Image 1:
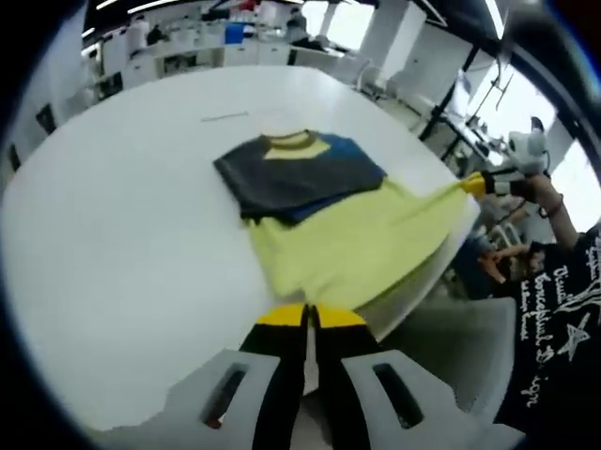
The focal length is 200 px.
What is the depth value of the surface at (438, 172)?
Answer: Estimated at 54.9 centimeters.
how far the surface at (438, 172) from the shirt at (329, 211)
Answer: Roughly 48.1 centimeters.
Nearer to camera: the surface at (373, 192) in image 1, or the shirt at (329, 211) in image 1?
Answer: The shirt at (329, 211) in image 1, I think.
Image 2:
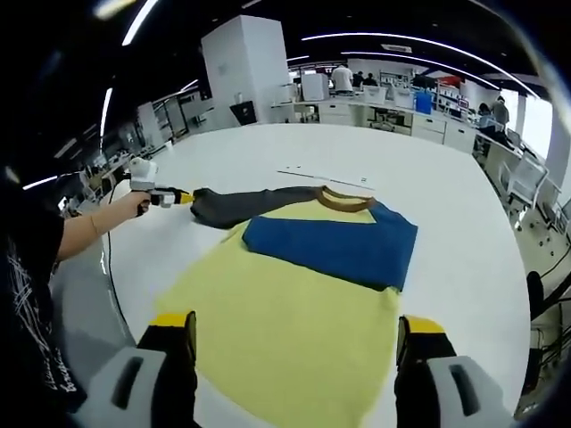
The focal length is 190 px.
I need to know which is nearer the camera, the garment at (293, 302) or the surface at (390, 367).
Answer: Should be the surface at (390, 367).
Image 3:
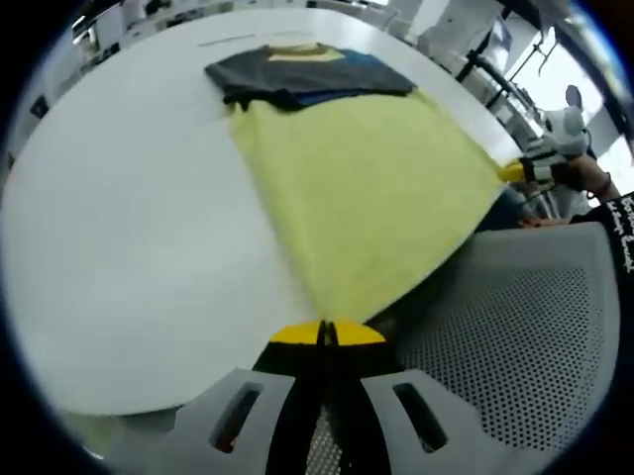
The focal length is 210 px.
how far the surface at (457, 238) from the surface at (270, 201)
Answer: Approximately 16.7 centimeters.
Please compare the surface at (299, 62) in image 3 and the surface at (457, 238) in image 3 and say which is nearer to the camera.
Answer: Pretty sure it's the surface at (457, 238) in image 3.
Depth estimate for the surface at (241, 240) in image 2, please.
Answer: Approximately 34.9 centimeters.
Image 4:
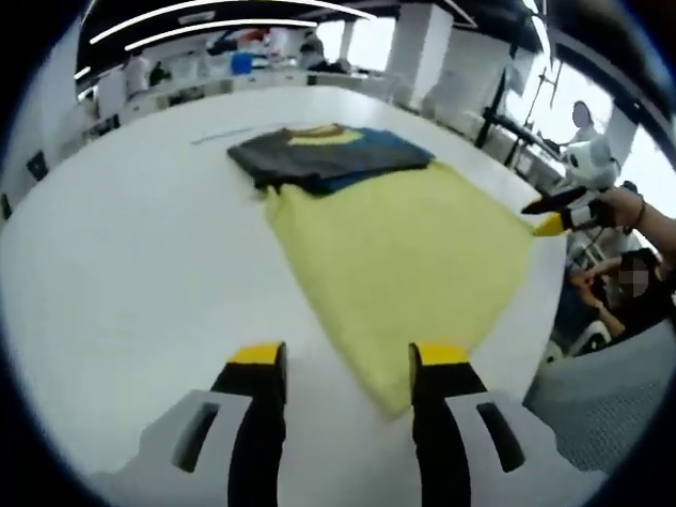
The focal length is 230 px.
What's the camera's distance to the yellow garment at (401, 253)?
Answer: It's about 19.7 centimeters away.
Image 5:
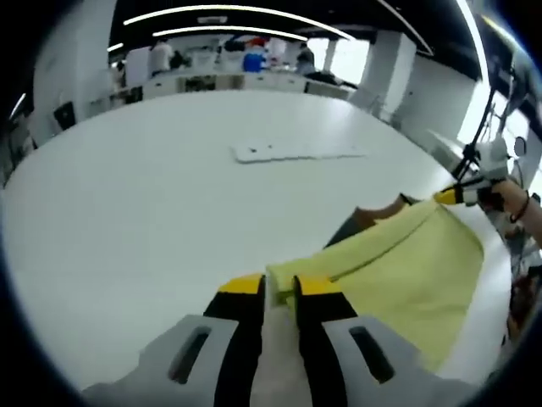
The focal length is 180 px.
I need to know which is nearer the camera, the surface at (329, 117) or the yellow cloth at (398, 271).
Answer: The yellow cloth at (398, 271) sits closer.
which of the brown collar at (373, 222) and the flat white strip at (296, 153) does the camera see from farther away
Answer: The flat white strip is deeper.
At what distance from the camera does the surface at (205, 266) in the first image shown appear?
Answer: Roughly 22.3 centimeters from the viewpoint.
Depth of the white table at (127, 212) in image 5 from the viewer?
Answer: Approximately 14.9 centimeters.
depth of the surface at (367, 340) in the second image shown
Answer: 19.3 centimeters from the camera.
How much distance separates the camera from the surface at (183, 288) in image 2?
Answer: Around 28.2 centimeters.
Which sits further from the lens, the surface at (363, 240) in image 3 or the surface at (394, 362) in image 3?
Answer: The farther one is the surface at (363, 240) in image 3.
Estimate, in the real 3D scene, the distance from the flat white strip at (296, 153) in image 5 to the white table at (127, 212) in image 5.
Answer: 25.7 centimeters
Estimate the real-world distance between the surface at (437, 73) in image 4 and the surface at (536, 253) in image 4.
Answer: I'd say 474.5 centimeters.
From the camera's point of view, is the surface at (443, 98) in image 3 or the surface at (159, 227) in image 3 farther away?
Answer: The surface at (443, 98) in image 3 is more distant.
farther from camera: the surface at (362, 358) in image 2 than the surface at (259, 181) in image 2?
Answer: No.
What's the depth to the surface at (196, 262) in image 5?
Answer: Its depth is about 13.1 centimeters.
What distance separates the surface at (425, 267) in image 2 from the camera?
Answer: Roughly 25.0 centimeters.
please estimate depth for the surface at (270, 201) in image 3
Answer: It's about 14.9 centimeters away.
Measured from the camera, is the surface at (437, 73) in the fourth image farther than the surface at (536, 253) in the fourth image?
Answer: Yes.
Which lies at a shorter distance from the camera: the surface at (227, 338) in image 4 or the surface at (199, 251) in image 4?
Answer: It's the surface at (227, 338) in image 4.
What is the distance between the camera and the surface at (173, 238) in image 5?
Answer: Somewhere near 14.2 centimeters.
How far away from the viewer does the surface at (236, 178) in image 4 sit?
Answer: Somewhere near 24.8 centimeters.
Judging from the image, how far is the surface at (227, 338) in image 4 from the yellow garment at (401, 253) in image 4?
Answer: Around 15.5 centimeters.
